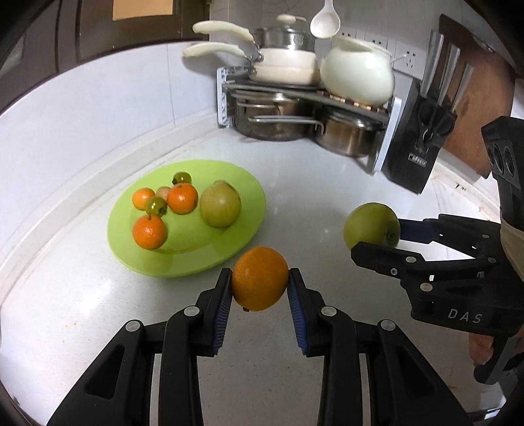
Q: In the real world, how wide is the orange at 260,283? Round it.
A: The orange at 260,283 has a width of 3 centimetres.
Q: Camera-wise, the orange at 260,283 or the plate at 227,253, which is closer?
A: Between the plate at 227,253 and the orange at 260,283, the nearer to the camera turns out to be the orange.
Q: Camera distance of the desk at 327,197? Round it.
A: The distance between the lens and the desk at 327,197 is 30 centimetres.
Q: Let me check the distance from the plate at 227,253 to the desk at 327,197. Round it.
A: Measured in 3D, the distance from the plate at 227,253 to the desk at 327,197 is 19 centimetres.
